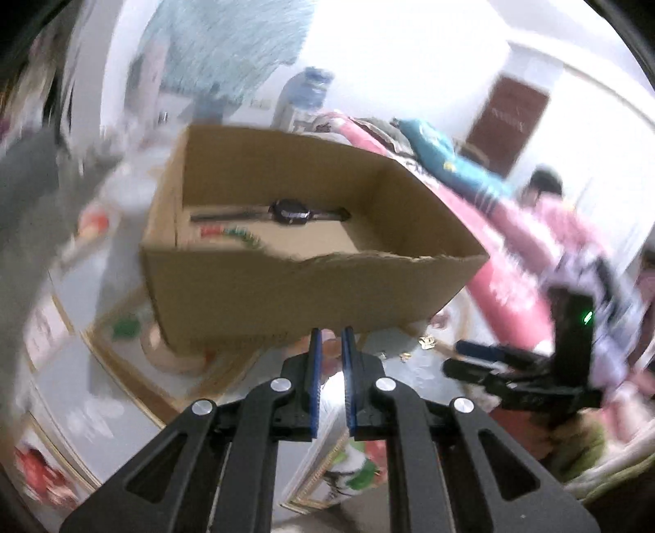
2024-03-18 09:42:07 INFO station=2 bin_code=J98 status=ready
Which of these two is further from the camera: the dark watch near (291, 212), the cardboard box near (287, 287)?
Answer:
It's the dark watch.
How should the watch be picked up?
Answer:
Grip it gently by the strap and lift it clear of the sides, avoiding pressure on its face.
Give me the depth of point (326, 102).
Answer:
I'd say 179.2 cm.
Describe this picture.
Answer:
A black two-jawed gripper points toward an open cardboard box holding a dark watch on a patterned surface, with colourful bedding and another black gripper device in the background.
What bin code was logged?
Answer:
The logged bin code is J98.
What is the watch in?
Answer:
The watch is in the open cardboard box.
